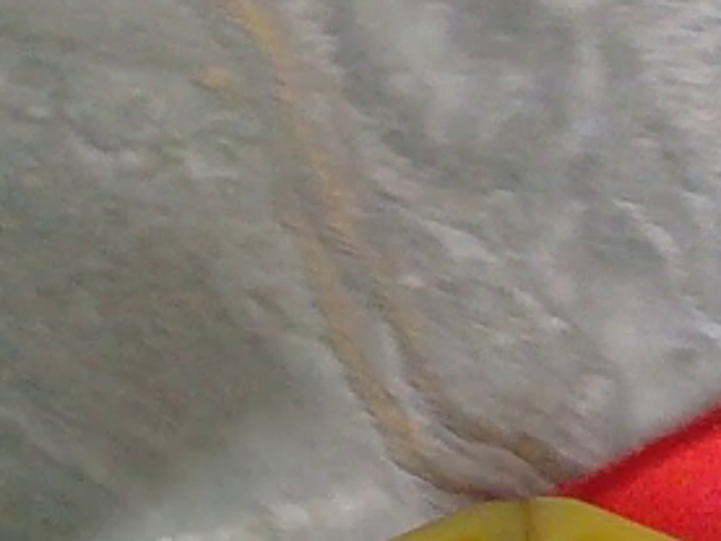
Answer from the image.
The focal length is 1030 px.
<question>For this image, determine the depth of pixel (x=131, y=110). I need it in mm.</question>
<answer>about 90 millimetres</answer>
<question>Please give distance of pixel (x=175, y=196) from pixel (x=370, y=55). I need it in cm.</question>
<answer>about 2.3 centimetres</answer>
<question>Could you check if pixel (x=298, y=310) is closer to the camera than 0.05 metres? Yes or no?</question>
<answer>no</answer>
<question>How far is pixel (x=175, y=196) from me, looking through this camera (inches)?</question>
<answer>about 3.7 inches</answer>
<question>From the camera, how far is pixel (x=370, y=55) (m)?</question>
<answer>about 0.100 metres</answer>
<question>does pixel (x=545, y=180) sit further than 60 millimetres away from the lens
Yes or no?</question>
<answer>yes</answer>
